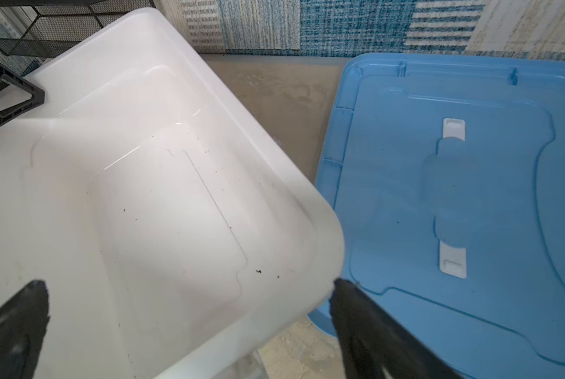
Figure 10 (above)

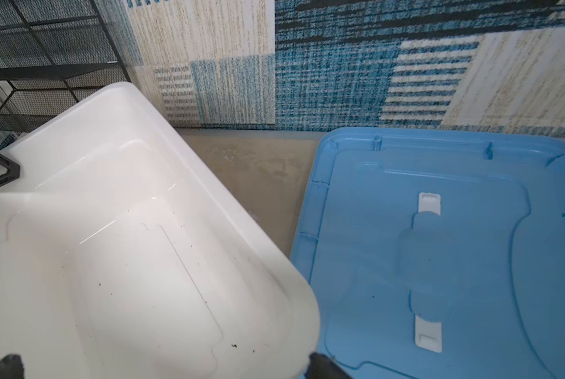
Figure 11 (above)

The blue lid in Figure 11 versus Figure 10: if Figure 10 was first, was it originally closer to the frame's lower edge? no
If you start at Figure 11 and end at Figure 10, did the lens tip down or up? down
